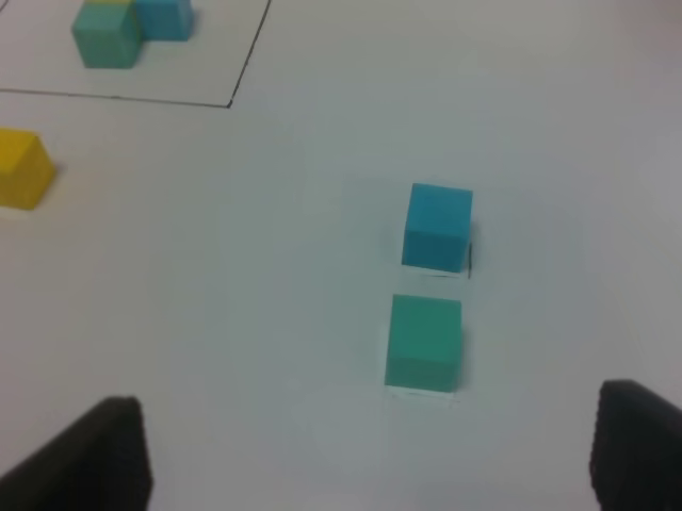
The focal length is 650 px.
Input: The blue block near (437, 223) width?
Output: 4.0 cm
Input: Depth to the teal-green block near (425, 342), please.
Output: 36.1 cm
